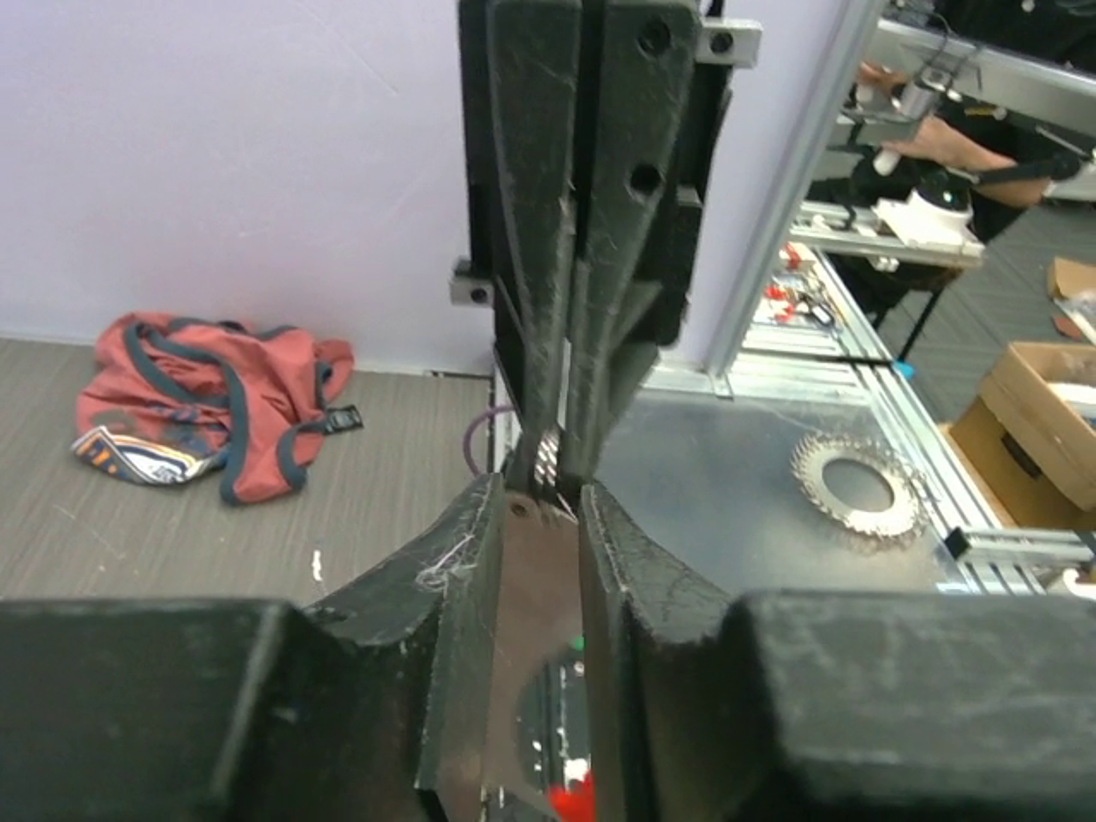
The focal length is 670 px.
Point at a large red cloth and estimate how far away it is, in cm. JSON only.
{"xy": [189, 398], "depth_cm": 67.8}
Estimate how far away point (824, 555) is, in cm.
70.5
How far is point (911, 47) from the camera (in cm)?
81.7
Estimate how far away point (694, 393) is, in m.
0.873
